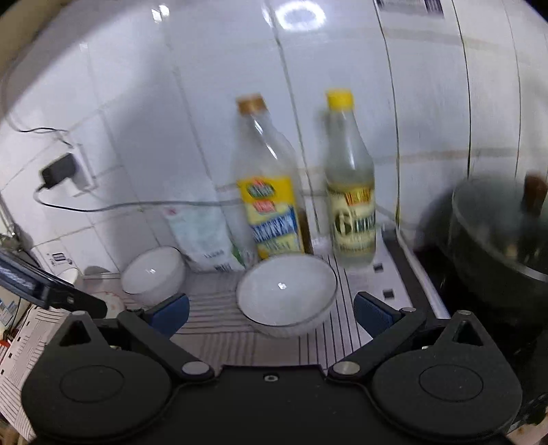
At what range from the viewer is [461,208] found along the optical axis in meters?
0.267

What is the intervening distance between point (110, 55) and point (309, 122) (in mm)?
352

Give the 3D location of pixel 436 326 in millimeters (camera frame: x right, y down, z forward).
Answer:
(59, 32, 72)

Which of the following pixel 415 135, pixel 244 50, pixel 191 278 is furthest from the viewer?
pixel 191 278

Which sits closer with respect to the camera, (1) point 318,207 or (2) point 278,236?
(2) point 278,236

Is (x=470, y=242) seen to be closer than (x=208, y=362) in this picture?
Yes

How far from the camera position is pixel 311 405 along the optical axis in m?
0.046

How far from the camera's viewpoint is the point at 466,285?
10.21 inches

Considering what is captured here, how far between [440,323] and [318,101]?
13.52 inches

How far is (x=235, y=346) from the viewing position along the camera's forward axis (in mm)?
306

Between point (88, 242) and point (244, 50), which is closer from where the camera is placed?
point (244, 50)

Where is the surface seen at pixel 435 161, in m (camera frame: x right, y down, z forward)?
(0.290, -0.133, 0.361)

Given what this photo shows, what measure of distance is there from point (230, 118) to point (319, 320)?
11.92 inches

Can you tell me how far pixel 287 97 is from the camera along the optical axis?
12.90 inches

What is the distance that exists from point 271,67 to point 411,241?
39.4 centimetres

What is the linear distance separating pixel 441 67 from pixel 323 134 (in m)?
0.245

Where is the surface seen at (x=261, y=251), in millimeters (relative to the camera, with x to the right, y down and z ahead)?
(-12, 22, 392)

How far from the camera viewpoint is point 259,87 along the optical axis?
0.321 m

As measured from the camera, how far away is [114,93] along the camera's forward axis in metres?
0.315

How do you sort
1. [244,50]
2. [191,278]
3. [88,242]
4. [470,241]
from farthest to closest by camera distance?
1. [88,242]
2. [191,278]
3. [244,50]
4. [470,241]

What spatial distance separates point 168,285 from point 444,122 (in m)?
0.526

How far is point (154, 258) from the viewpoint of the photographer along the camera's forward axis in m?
0.438

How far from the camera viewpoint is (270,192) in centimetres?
32.1
